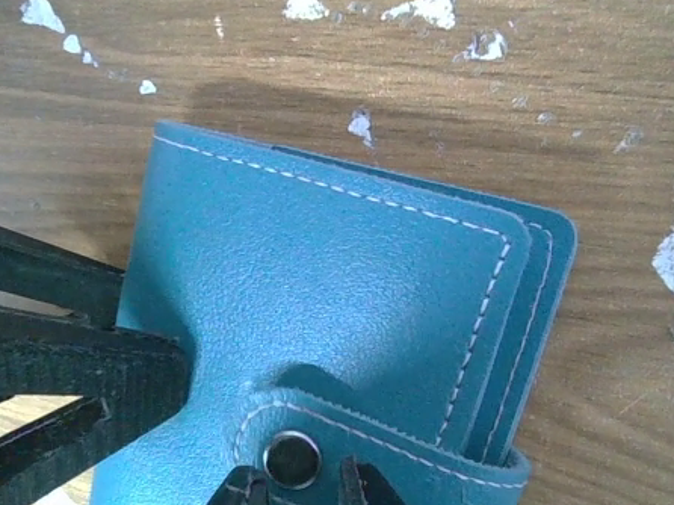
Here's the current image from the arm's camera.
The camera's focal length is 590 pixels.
measured depth of the spot at pixel x=26, y=387 (centimeters) ... 8.5
range to the spot at pixel x=136, y=102 (centimeters) ... 13.0
depth at the spot at pixel x=653, y=463 (centimeters) ... 10.1
the spot at pixel x=511, y=76 z distance from camera (centimeters) ... 10.5
range to the spot at pixel x=381, y=210 (centimeters) ... 9.3
